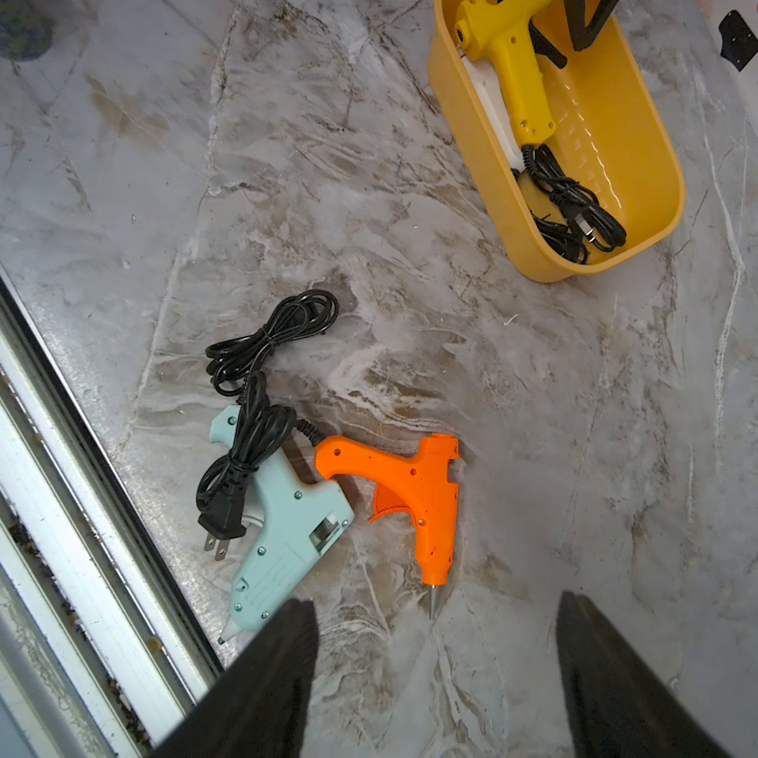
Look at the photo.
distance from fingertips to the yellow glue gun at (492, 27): 35.8 cm
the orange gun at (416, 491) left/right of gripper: left
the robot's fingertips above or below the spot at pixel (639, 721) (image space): above
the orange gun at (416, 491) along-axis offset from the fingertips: 18.0 cm
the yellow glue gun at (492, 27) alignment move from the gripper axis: right: 3.5 cm, up: 16.2 cm
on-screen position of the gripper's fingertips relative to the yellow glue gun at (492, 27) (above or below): below
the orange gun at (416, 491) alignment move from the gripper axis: left: 1.8 cm, down: 12.1 cm
